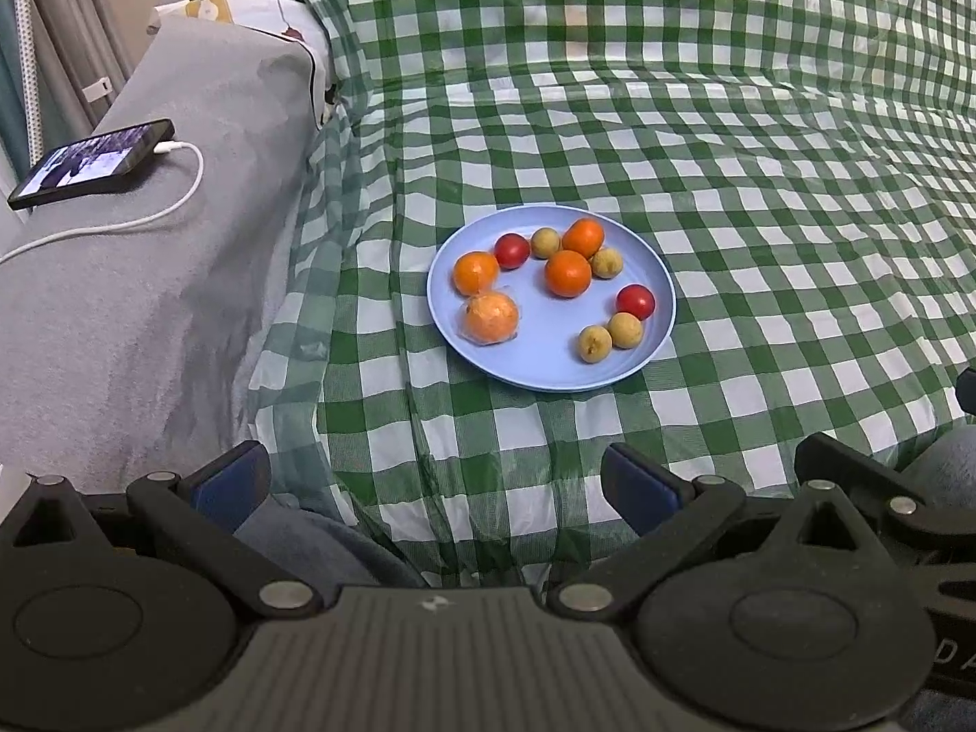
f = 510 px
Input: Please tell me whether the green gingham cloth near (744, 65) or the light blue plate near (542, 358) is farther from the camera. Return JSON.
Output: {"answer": "green gingham cloth"}
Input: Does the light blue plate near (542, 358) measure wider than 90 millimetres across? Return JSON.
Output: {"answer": true}
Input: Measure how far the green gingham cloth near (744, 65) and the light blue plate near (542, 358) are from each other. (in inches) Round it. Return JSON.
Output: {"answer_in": 26}
